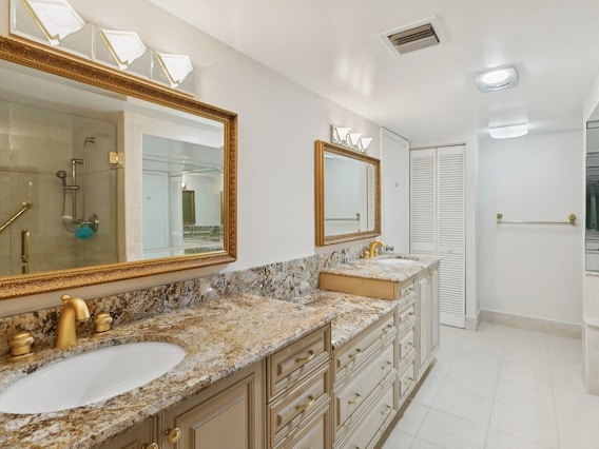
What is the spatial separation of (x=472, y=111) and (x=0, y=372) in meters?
3.32

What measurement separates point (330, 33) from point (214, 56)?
59 cm

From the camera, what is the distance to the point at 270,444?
1.13 m

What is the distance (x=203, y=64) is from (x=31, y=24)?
67 cm

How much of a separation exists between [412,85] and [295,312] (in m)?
1.76

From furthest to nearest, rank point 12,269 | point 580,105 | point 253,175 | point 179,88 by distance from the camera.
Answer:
1. point 580,105
2. point 253,175
3. point 179,88
4. point 12,269

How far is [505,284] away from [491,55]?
3.11 meters

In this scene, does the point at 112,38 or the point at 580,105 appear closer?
the point at 112,38

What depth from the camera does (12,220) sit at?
1.03 metres

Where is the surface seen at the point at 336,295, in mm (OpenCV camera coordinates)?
(256, 486, 2222)

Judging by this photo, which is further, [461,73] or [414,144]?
[414,144]

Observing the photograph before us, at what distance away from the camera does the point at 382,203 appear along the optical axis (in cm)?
337

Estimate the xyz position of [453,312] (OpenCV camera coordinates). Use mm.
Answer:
(1848, 1053, 3878)

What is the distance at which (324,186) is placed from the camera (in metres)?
2.43

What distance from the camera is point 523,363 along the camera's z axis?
2997mm

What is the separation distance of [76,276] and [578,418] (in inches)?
121

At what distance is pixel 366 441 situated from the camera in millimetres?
1737

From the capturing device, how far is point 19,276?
1.03 meters

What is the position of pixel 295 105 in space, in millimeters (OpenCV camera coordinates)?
(-24, -794, 2182)

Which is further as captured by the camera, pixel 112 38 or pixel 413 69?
pixel 413 69

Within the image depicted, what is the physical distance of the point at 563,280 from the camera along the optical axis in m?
3.64

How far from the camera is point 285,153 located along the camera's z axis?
6.84 feet

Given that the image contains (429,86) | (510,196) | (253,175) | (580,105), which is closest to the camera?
(253,175)
